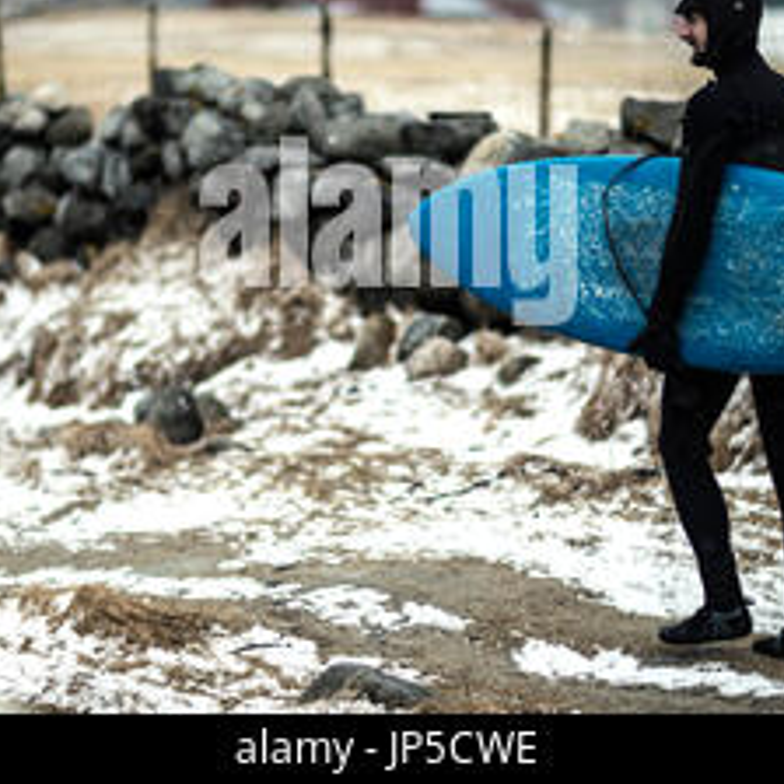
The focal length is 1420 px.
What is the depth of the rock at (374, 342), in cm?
932.8
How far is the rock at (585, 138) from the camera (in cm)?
916.8
